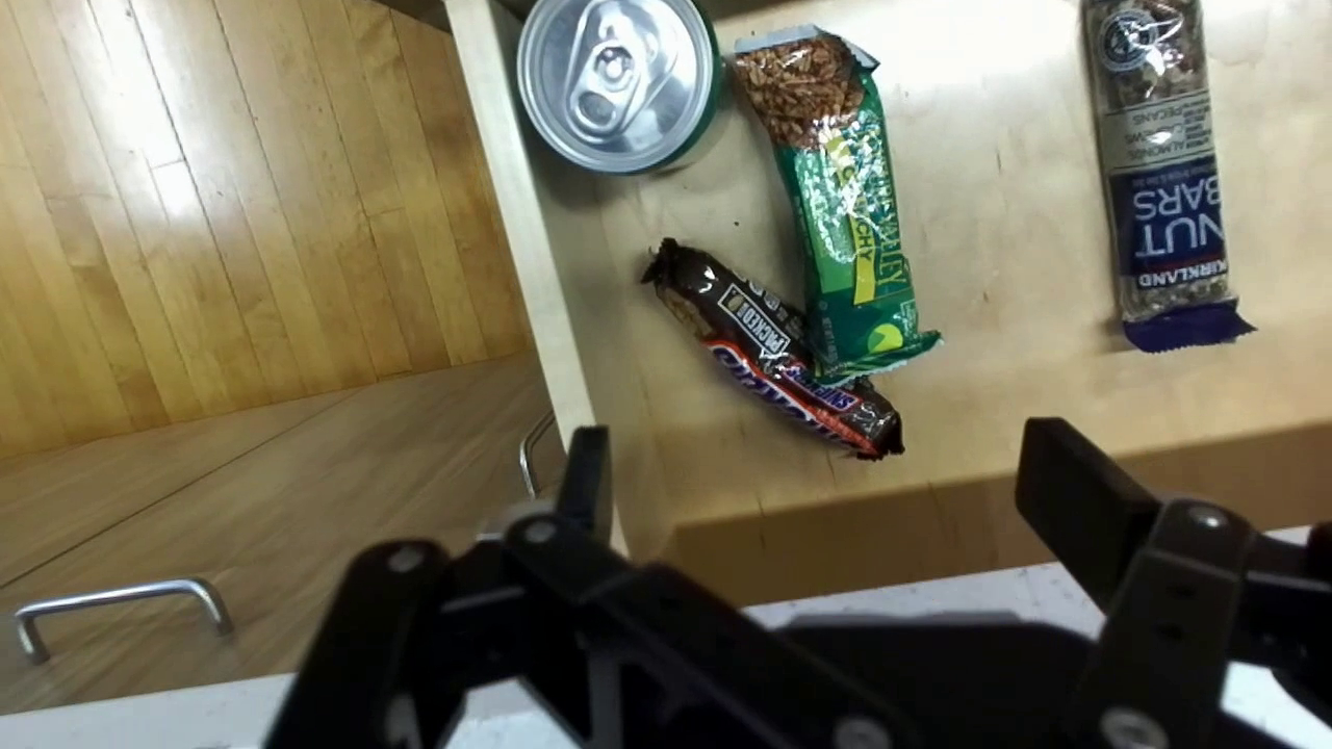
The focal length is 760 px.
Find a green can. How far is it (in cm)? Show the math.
Location: (615, 78)
Endpoints: (519, 87), (716, 87)
Size in the image = 716 − 519 = 197 px
Physical size ≈ 5.5 cm
Depth = focal length × physical size ÷ size in the image = 760 × 5.5 ÷ 197 = 21.2 cm
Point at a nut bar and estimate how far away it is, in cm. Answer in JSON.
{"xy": [1167, 187], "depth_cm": 27.8}
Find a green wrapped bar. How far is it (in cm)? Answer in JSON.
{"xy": [859, 240], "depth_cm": 28.1}
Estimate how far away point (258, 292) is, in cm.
110.4
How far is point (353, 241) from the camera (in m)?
1.070
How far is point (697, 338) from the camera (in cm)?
30.7
